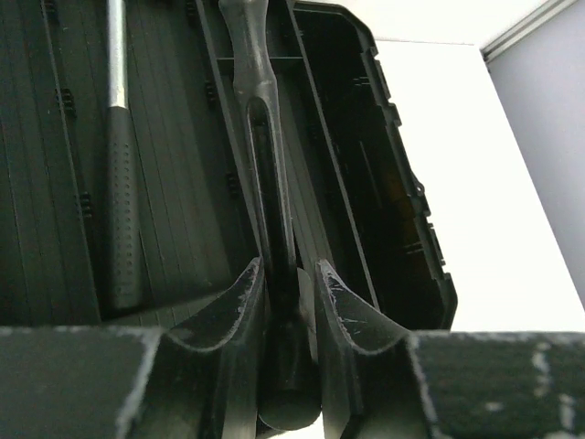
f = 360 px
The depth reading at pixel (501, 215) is 673 mm.
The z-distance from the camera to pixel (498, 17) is 698 mm.
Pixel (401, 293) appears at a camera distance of 454 mm.
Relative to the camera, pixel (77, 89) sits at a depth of 233 mm.
